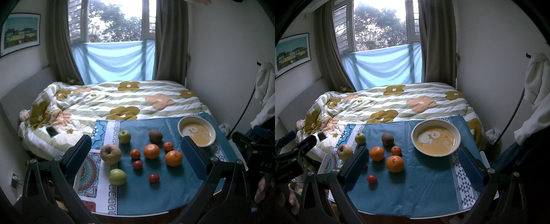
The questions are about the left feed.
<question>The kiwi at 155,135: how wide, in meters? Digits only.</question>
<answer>0.062</answer>
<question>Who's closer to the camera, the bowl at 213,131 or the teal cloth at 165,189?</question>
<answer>teal cloth</answer>
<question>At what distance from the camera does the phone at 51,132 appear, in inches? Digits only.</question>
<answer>25.1</answer>
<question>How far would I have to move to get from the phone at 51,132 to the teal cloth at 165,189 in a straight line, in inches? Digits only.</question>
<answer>34.6</answer>
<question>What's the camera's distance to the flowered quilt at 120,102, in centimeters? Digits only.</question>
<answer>102.3</answer>
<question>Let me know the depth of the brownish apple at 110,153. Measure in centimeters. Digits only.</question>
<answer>30.8</answer>
